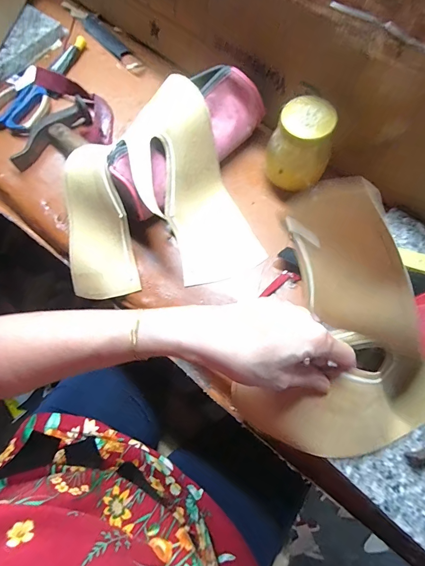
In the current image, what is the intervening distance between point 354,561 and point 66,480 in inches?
32.83

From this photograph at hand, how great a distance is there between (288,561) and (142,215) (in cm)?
88.1

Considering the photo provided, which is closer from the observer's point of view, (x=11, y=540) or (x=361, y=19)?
(x=11, y=540)

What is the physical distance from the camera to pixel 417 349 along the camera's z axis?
9.52 inches

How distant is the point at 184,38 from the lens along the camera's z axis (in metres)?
0.425

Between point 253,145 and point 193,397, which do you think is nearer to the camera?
point 253,145

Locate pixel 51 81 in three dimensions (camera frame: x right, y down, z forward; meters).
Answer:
(-0.223, -0.278, 0.439)

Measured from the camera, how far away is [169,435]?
51.6cm

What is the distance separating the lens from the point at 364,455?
28.6cm

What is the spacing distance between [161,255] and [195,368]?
13.4 cm

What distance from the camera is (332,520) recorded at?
0.805 metres

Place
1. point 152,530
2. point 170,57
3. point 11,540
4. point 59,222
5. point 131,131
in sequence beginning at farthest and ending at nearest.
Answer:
1. point 170,57
2. point 59,222
3. point 131,131
4. point 152,530
5. point 11,540

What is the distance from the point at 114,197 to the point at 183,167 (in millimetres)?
86

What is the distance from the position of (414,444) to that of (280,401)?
0.122 meters

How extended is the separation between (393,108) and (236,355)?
1.025ft

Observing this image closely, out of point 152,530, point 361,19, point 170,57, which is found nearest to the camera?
point 361,19

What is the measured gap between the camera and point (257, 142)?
420 millimetres

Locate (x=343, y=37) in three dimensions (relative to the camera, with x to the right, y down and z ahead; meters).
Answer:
(0.113, -0.211, 0.276)

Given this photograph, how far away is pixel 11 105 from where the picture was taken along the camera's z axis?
0.441m

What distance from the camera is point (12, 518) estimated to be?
0.660 ft

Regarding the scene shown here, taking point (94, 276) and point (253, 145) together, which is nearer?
point (94, 276)

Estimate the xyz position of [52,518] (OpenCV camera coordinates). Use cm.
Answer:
(-10.7, 15.7, 21.6)

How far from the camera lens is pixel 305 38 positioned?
12.29 inches
